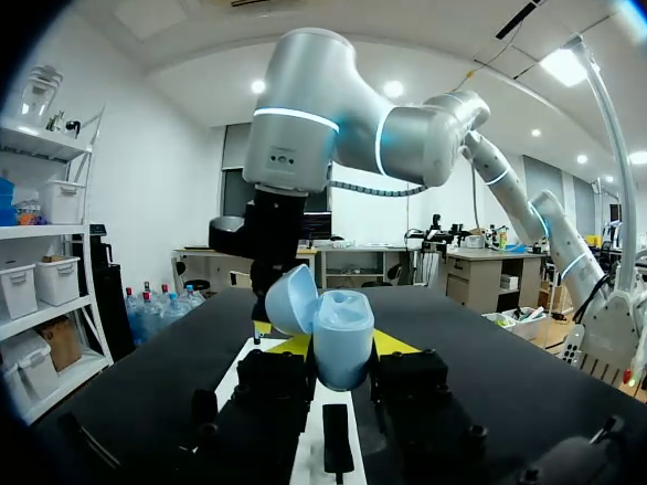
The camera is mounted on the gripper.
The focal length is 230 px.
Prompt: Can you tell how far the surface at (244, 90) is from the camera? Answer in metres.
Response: 2.0

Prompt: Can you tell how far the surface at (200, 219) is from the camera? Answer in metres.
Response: 2.8

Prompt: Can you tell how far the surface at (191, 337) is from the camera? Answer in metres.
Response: 0.3

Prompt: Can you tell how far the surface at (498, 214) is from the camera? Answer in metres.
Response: 2.7

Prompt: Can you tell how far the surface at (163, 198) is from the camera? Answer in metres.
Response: 2.1

